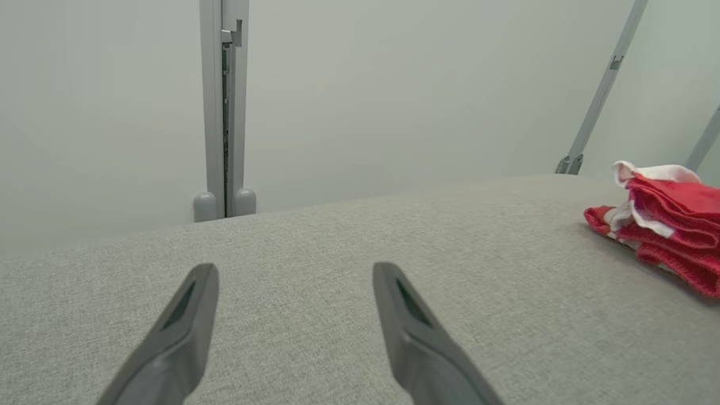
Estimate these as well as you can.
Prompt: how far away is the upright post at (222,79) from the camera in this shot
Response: about 0.599 m

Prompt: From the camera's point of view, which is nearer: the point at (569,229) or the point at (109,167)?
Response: the point at (569,229)

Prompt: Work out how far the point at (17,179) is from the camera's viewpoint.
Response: about 0.476 m

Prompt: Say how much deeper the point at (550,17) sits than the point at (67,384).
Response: about 0.767 m

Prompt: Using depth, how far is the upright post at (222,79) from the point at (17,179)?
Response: about 0.329 m

